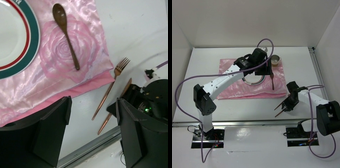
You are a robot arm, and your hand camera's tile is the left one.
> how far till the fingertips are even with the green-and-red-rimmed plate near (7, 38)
Estimated 17.7 centimeters.
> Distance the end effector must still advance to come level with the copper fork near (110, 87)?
18.2 centimeters in the pointing direction.
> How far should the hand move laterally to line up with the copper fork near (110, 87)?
Roughly 4.3 centimeters right for the copper fork near (110, 87).
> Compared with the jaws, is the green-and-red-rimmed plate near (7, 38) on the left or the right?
left
